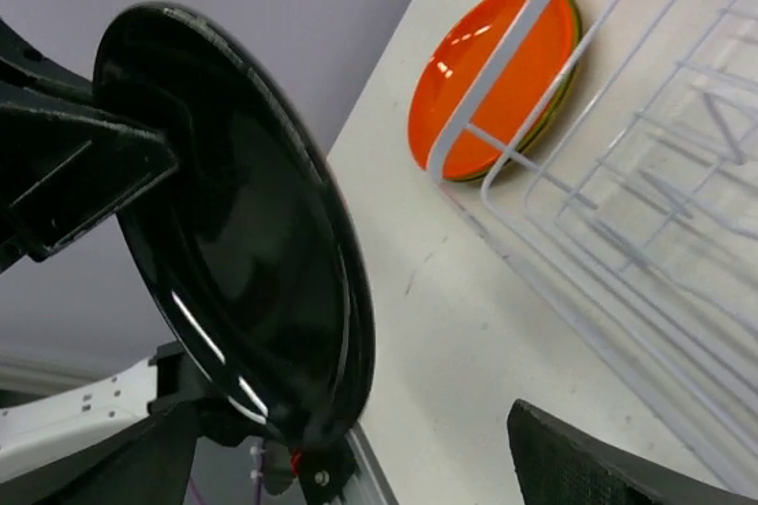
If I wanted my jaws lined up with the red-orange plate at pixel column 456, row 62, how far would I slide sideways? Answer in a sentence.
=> Compared with the fingertips, the red-orange plate at pixel column 456, row 62 sits off to the side by 9 centimeters right.
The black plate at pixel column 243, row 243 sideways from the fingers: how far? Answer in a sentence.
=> I need to move sideways to line up with the black plate at pixel column 243, row 243, and the move is 4 centimeters left.
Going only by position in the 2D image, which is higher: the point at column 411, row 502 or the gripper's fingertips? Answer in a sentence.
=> In the 2D image, the gripper's fingertips appear higher than the point at column 411, row 502.
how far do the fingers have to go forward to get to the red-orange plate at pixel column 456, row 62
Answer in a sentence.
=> Counting only the direction the gripper points, the red-orange plate at pixel column 456, row 62 is ahead of the jaw tips by 39 centimeters.
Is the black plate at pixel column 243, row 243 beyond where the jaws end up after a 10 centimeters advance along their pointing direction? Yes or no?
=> no
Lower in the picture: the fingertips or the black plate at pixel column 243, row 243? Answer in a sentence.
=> In the picture, the fingertips appear lower than the black plate at pixel column 243, row 243.
